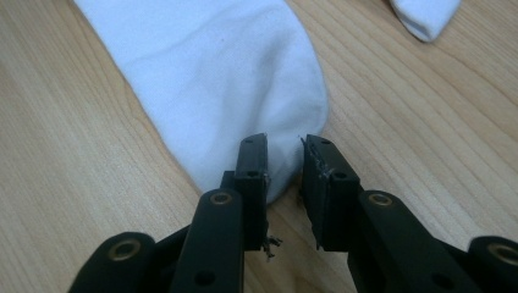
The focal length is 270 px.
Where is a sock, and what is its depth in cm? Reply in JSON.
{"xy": [214, 57], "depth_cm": 11.5}
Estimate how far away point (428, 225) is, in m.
0.109
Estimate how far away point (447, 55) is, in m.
0.130
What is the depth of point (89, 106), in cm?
12.4
